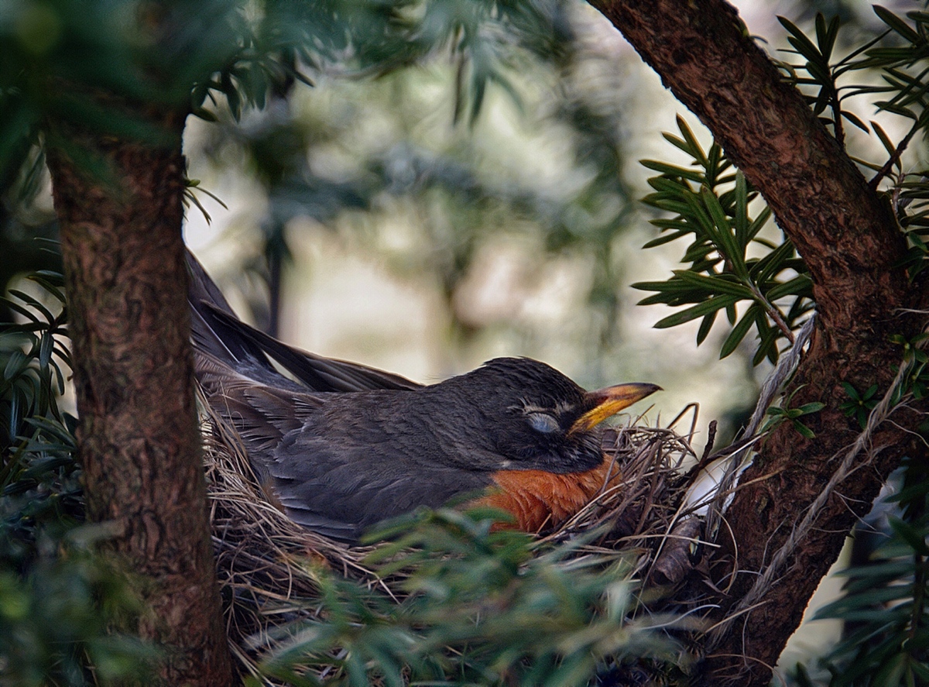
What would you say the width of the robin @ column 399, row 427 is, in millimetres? Roughly 71 millimetres
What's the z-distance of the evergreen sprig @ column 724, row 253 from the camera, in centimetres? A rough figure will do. Roughly 39 centimetres
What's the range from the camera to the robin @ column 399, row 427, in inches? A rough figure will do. Roughly 20 inches
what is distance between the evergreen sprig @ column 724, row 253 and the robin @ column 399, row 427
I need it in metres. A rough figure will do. Roughly 0.17 metres
